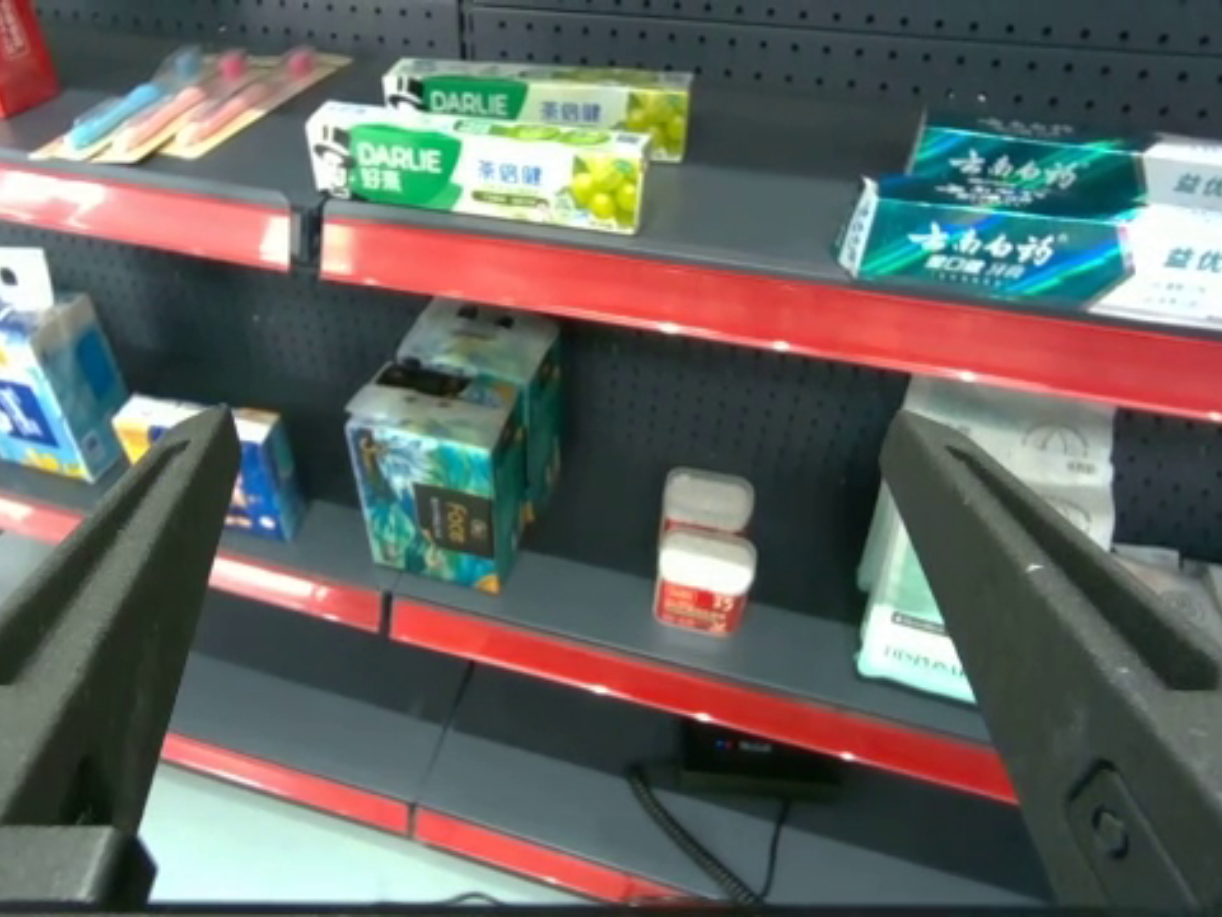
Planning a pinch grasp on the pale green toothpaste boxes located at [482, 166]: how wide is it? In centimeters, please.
I'd say 5.7 centimeters.
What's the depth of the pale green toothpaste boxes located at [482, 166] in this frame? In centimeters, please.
50.2 centimeters or so.
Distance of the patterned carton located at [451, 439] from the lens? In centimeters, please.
Its depth is about 67.2 centimeters.
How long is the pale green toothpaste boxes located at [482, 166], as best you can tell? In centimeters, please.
Probably 21.6 centimeters.
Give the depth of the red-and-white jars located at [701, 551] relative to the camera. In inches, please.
Looks like 28.7 inches.
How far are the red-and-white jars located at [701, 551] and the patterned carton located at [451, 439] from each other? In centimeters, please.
roughly 24.4 centimeters
